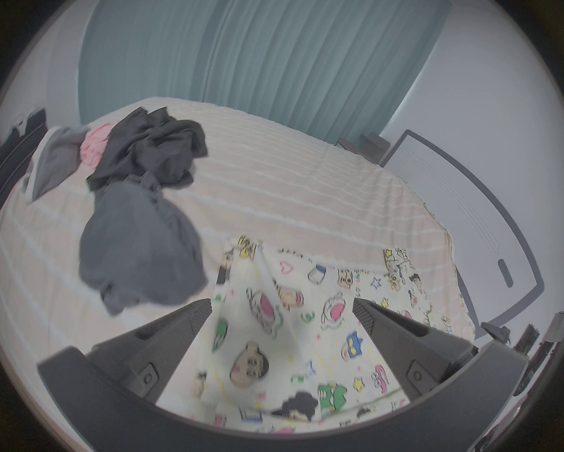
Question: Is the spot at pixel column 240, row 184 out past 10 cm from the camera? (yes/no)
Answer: yes

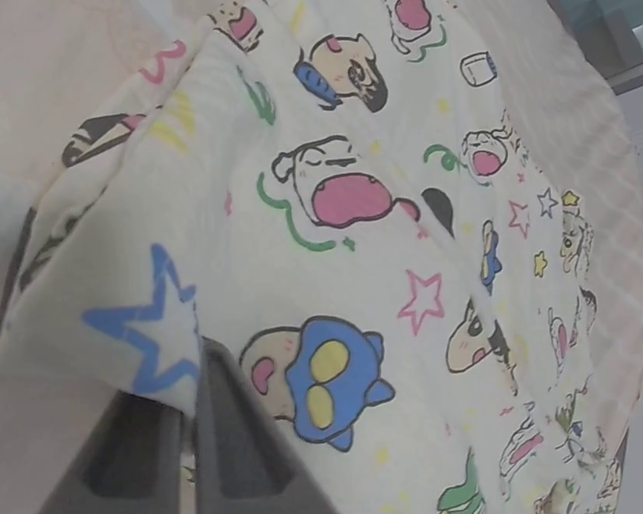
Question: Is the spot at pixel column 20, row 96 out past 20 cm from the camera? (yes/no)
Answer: no

